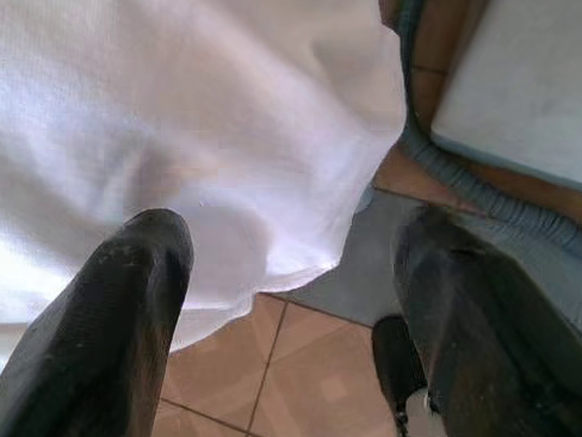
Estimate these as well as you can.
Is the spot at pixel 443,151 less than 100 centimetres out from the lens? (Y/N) Y
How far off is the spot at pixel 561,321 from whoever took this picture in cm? 6.7 centimetres
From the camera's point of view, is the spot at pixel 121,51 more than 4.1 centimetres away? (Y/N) Y
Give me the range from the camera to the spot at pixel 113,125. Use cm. 9.3 centimetres
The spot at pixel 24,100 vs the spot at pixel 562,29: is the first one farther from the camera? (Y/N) N
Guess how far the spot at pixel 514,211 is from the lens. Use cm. 64.0 centimetres
